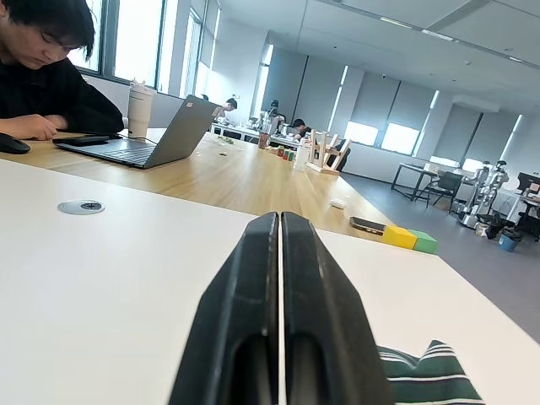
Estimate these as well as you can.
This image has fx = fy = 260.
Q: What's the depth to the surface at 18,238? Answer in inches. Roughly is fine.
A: 12 in
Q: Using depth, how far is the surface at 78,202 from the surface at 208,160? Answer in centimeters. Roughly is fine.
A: 68 cm
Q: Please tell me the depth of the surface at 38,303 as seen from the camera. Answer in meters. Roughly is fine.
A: 0.22 m
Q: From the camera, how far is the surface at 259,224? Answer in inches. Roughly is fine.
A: 3 in
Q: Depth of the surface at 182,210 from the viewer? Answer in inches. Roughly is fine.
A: 19 in
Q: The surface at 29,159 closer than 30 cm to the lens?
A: Nope
